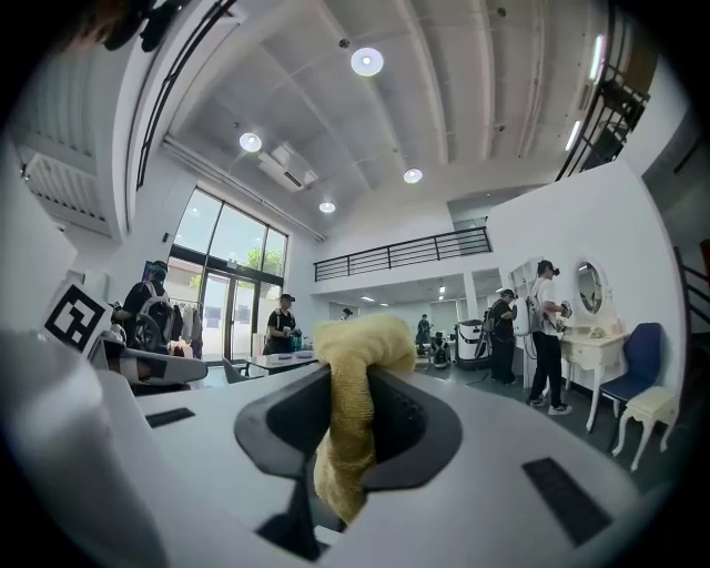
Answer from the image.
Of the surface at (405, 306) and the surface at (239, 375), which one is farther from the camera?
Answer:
surface at (405, 306)
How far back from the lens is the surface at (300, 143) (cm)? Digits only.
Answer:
382
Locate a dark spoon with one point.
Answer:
no dark spoon in this image
